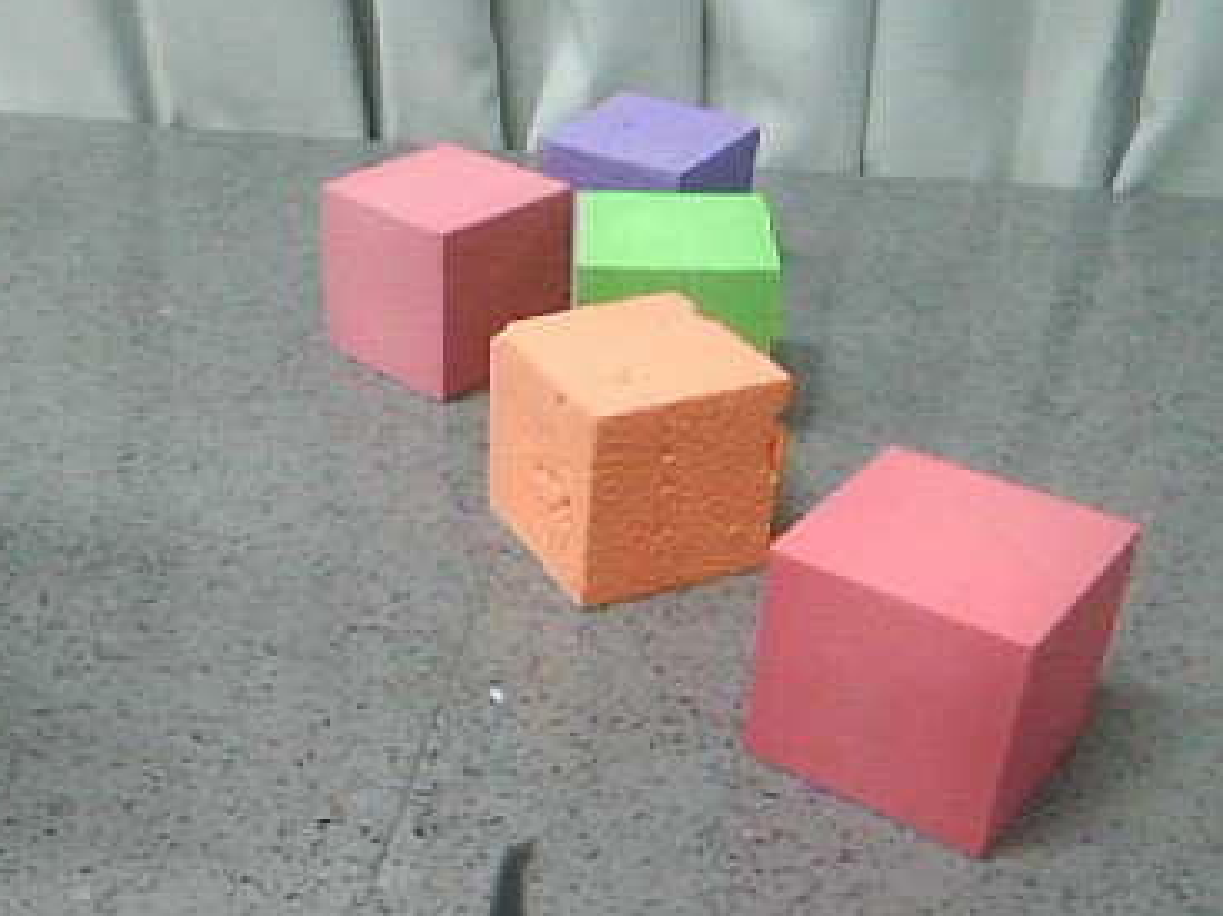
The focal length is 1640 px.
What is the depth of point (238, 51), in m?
0.753
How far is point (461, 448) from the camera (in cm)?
52.7
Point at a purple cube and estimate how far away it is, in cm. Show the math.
Location: (641, 141)
Edge pixels: (545, 139), (758, 145)
Span in pixels = sqrt((758 - 545)**2 + (145 - 139)**2) = 213 px
Physical span ~ 7.7 cm
Depth = focal length * physical span / span in pixels = 1640 * 7.7 / 213 = 59.3 cm
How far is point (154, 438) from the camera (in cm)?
53.5
